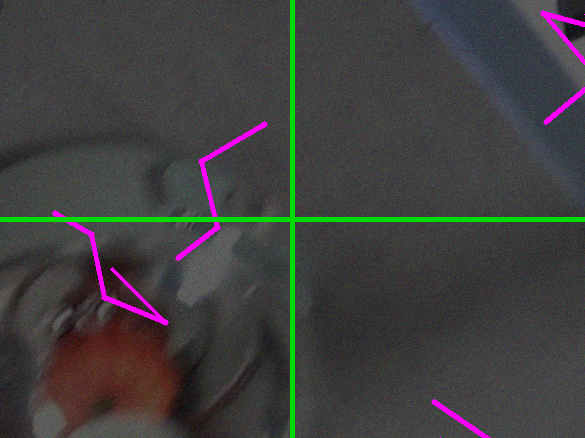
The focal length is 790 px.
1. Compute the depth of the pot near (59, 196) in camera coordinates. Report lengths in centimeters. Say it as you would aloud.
Forty-two centimetres.
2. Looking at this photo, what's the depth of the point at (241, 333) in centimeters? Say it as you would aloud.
Fifty-five centimetres.
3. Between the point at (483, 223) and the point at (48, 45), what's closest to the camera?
The point at (48, 45).
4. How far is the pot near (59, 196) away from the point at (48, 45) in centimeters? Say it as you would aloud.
Eleven centimetres.
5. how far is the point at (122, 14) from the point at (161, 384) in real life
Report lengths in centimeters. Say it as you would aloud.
Twenty-three centimetres.
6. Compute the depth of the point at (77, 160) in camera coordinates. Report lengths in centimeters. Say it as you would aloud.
Forty-six centimetres.
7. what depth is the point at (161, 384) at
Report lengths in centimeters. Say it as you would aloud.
Forty-nine centimetres.
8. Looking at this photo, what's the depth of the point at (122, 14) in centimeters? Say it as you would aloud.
Forty-seven centimetres.
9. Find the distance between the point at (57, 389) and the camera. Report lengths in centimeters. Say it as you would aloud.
Forty-eight centimetres.
